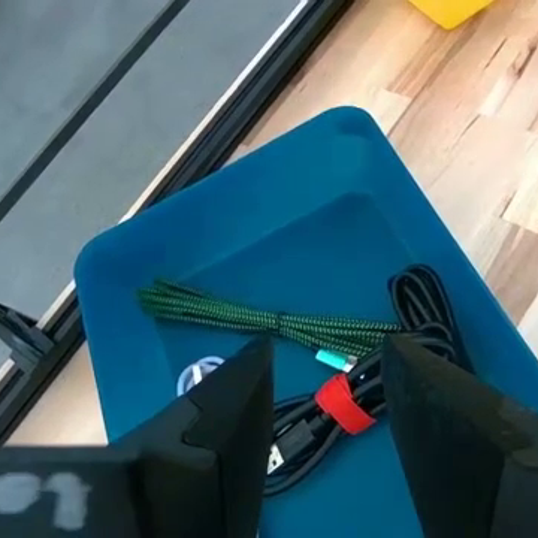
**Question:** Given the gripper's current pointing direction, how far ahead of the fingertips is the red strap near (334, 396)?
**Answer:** About 103mm.

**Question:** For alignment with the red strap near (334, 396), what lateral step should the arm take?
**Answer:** Right: 11mm.

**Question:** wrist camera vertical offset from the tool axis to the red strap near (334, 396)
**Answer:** Down: 80mm.

